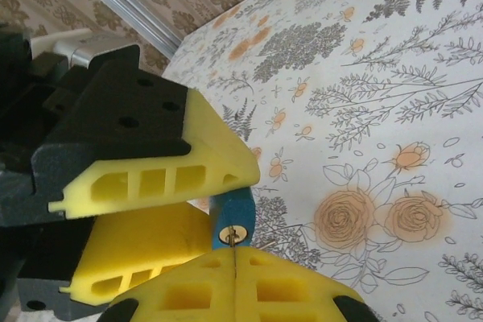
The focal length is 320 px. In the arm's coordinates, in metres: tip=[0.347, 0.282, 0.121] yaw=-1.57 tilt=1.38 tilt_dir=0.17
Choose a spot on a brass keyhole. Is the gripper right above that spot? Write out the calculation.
Brass keyhole: pixel (229, 233)
Going straight down, the gripper lands: below the image
Offset right in the image ≈ -0.008 m
Offset up in the image ≈ 0.017 m
Image right, in the arm's axes = (cos(yaw), sin(yaw)) = (cos(-1.57), sin(-1.57)) = (0.001, -1.000)
Image up, in the arm's axes = (-sin(yaw), cos(yaw)) = (1.000, 0.001)
Move = offset right × image right + offset up × image up = -0.008 × (0.001, -1.000) + 0.017 × (1.000, 0.001) = (0.017, 0.008) m
Target = tip + move = (0.347, 0.282) + (0.017, 0.008) = (0.364, 0.290) m
Distance to move = √(0.017² + 0.008²) = 0.019 m
Lined up (within 0.02 m)? 0.019 < 0.02, so yes
